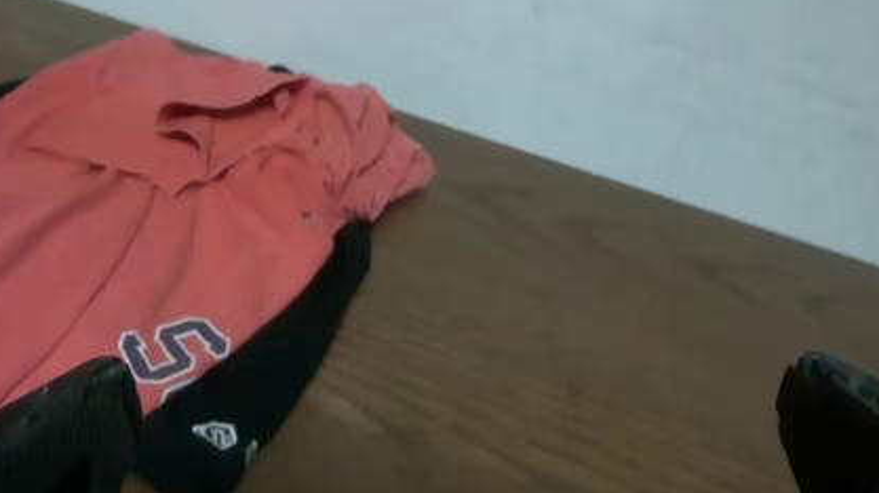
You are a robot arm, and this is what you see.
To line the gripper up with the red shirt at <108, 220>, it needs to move 19.1 cm left.
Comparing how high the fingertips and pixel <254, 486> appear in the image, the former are higher.
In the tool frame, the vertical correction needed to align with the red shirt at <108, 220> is 12.3 cm down.
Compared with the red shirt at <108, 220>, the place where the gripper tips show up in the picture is lower.
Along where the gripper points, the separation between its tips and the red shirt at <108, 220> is 24.2 cm.
